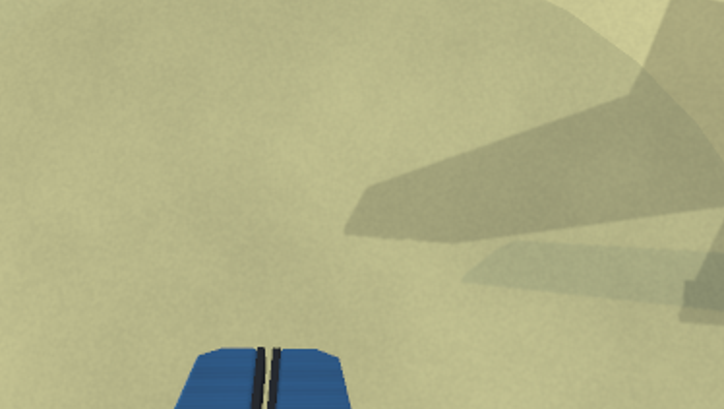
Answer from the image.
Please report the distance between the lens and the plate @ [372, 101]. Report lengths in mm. Approximately 159 millimeters.
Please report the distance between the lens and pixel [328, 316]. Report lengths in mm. Approximately 153 millimeters.
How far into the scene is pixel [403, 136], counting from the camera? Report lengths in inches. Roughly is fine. Approximately 6 inches.
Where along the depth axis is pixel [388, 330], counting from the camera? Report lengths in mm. Approximately 152 millimeters.
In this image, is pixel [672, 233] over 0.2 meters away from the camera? No.
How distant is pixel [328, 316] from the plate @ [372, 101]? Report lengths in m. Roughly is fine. Approximately 0.03 meters.
